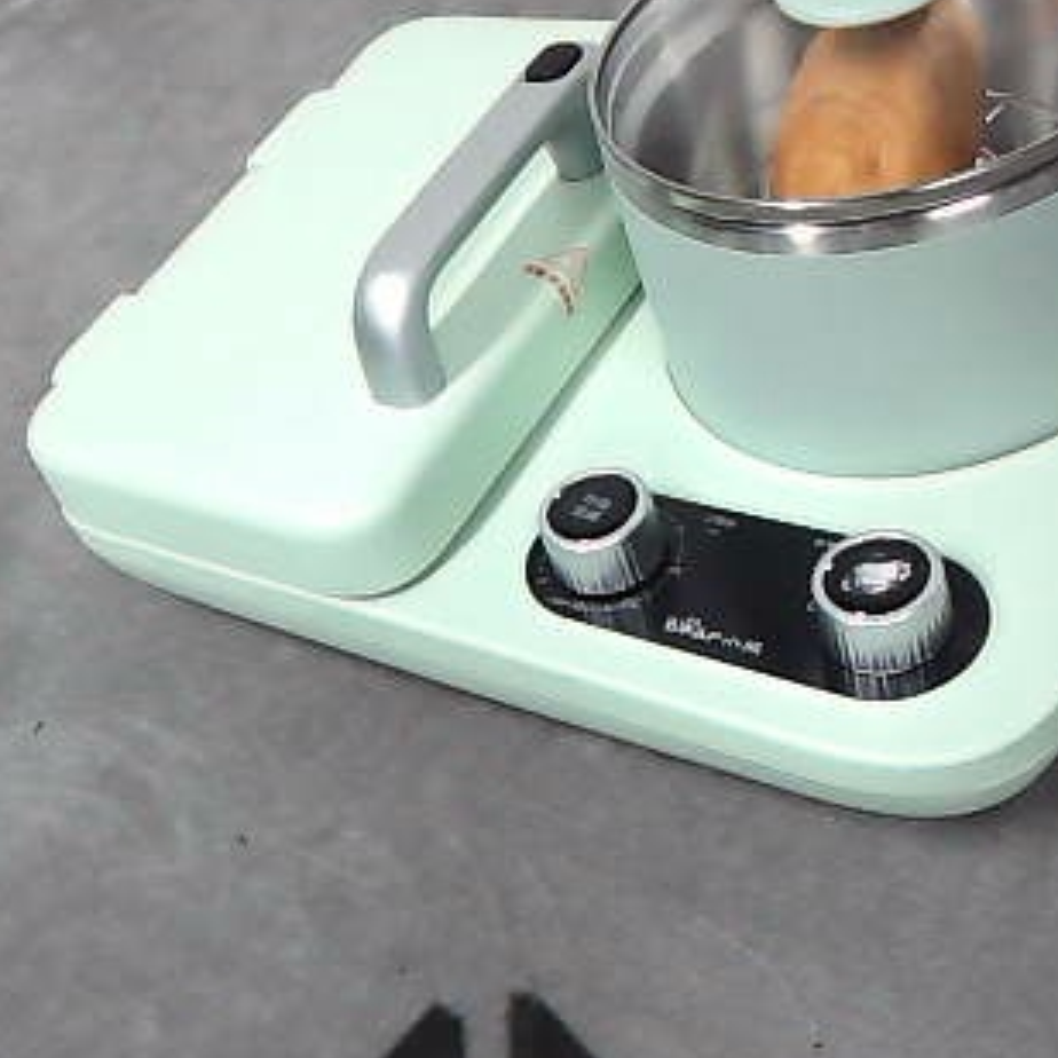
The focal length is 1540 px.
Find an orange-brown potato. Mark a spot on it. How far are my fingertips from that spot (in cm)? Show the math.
Where the fingertips would meet: at (490, 1057), depth ~ 12.3 cm
Orange-brown potato: at (887, 97), depth ~ 40.6 cm
Ahead = object depth - fingertip depth = 40.6 - 12.3 = 28.3 cm
Right of the fingertips ~ 10.6 cm
Down from the fingertips ~ -18.3 cm
Straight-line distance = sqrt(ahead**2 + right**2 + down**2) = sqrt(28.3**2 + 10.6**2 + (-18.3)**2) = 35.3 cm
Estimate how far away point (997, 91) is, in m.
0.414
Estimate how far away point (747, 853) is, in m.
0.439
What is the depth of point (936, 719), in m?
0.383
